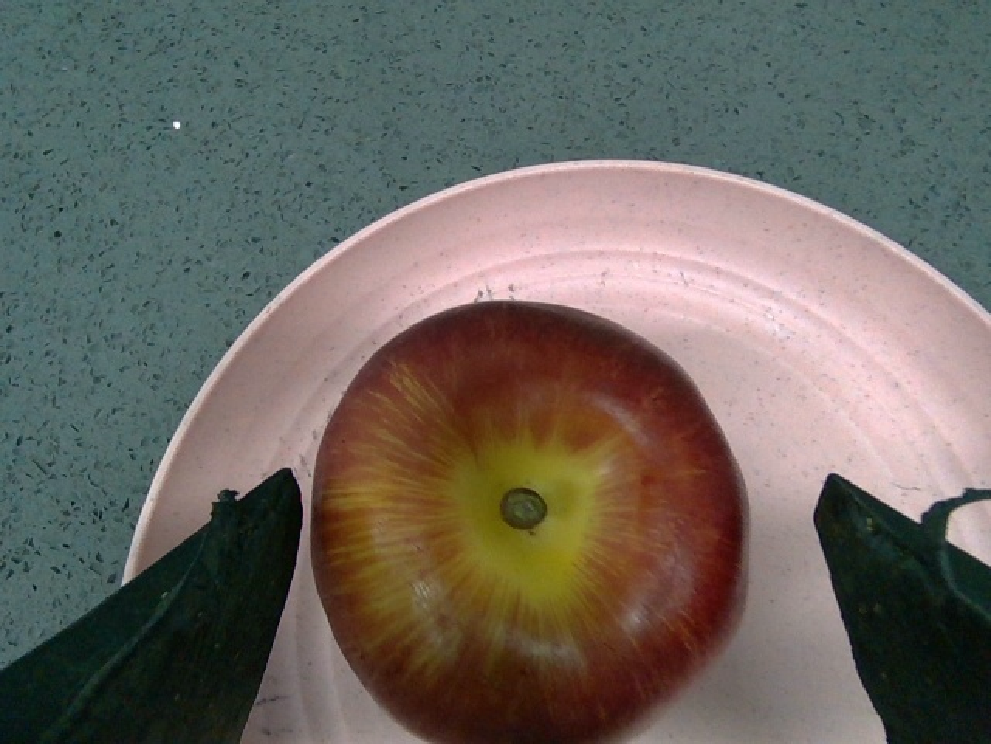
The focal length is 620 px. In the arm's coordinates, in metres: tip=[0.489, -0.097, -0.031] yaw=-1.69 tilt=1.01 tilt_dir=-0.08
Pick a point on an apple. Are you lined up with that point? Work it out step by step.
Apple: pixel (527, 606)
Spot straight below the gripper: (557, 494)
Error right in the image: about -0.006 m
Error up in the image: about -0.019 m
Image right, in the arm's axes = (cos(yaw), sin(yaw)) = (cos(-1.69), sin(-1.69)) = (-0.119, -0.993)
Image up, in the arm's axes = (-sin(yaw), cos(yaw)) = (0.993, -0.119)
Move = error right * image right + error up * image up = -0.006 * (-0.119, -0.993) + (-0.019) * (0.993, -0.119) = (-0.018, 0.008) m
Goal = tip + move = (0.489, -0.097) + (-0.018, 0.008) = (0.471, -0.089) m
Length of the move = sqrt((-0.018)^2 + 0.008^2) = 0.01970 m
Lined up (within 0.02 m)? 0.01970 < 0.02, so yes
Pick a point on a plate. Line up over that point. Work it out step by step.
Plate: pixel (744, 296)
Spot straight below the gripper: (557, 494)
Error right in the image: about 0.055 m
Error up in the image: about 0.070 m
Image right, in the arm's axes = (cos(yaw), sin(yaw)) = (cos(-1.69), sin(-1.69)) = (-0.119, -0.993)
Image up, in the arm's axes = (-sin(yaw), cos(yaw)) = (0.993, -0.119)
Move = error right * image right + error up * image up = 0.055 * (-0.119, -0.993) + 0.070 * (0.993, -0.119) = (0.063, -0.063) m
Goal = tip + move = (0.489, -0.097) + (0.063, -0.063) = (0.552, -0.160) m
Length of the move = sqrt(0.063^2 + (-0.063)^2) = 0.089 m
Lined up already (within 0.02 m)? 0.089 >= 0.02, so no
